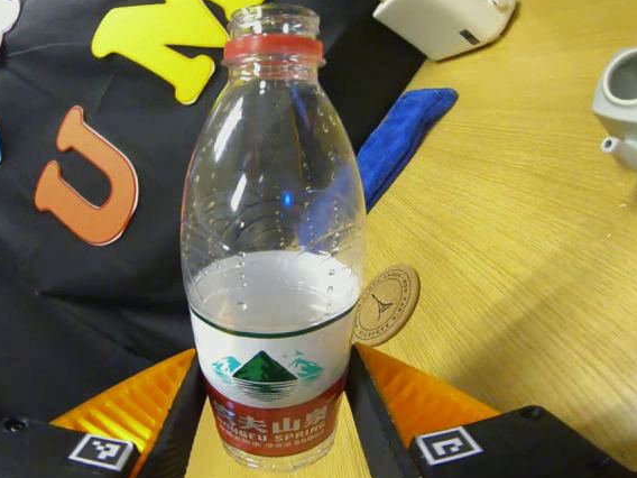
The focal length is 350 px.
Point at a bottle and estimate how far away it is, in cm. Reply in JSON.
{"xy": [273, 203], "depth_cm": 8.9}
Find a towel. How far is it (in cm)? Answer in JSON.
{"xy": [393, 144], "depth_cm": 50.5}
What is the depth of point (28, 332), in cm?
66.5
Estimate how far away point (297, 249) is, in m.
0.091
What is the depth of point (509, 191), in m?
0.260
